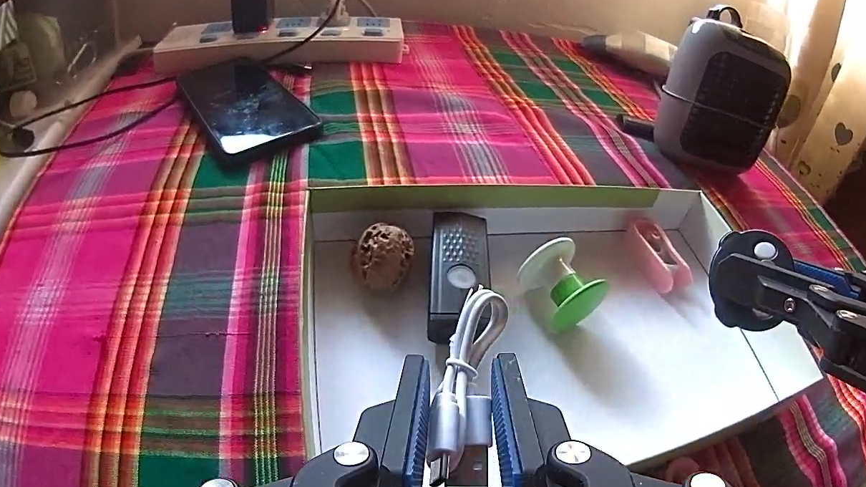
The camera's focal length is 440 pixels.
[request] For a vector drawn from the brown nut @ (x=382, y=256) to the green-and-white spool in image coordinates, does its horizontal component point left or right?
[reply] Right.
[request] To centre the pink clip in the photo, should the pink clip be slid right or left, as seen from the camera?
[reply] Left.
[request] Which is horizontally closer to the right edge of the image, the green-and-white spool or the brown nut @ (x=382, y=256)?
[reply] The green-and-white spool.
